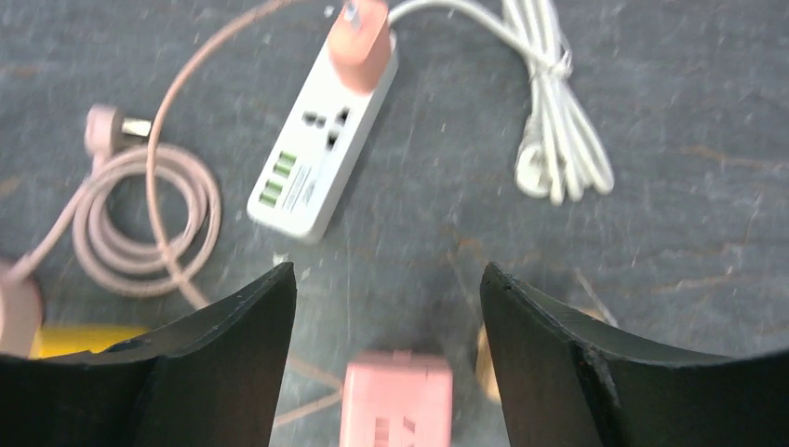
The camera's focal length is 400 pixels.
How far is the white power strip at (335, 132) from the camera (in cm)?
27.3
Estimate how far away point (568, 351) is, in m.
0.076
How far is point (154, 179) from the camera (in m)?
0.308
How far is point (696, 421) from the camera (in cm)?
4.9
